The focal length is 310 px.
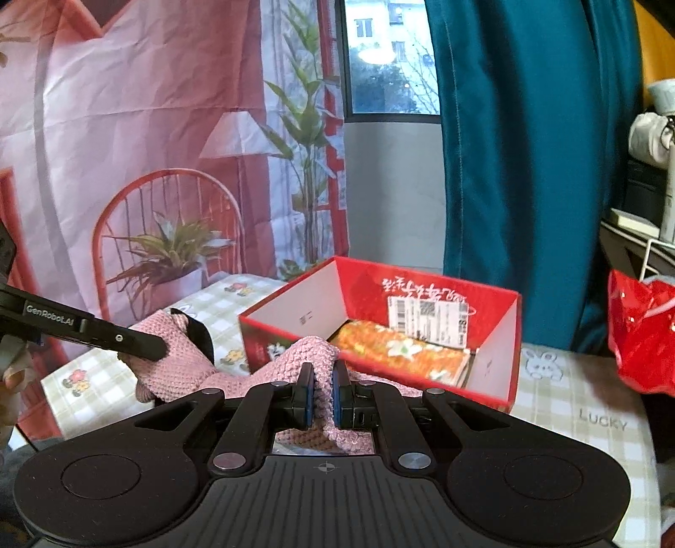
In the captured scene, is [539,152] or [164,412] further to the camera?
[539,152]

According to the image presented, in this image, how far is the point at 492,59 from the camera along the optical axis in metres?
0.335

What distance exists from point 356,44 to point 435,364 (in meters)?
2.306

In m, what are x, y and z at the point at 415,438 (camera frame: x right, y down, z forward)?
(0.021, 0.032, 0.063)

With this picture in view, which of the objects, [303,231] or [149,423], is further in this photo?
[303,231]

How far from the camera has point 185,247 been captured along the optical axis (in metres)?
0.681

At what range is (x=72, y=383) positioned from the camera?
0.413m

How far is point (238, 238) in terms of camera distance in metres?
0.807

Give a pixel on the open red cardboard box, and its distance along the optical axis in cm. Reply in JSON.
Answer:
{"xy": [426, 291], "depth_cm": 45.1}

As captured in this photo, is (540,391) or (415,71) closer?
(540,391)

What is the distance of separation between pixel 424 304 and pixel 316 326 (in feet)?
0.548

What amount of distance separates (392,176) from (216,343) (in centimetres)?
177.6

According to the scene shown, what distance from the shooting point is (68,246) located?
0.454 m

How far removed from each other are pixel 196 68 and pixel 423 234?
1.768m

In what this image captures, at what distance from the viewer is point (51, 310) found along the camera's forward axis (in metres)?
0.149

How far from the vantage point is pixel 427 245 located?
204.6cm

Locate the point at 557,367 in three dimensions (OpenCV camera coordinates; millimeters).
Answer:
(389, 121, 407)

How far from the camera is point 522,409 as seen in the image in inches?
13.60
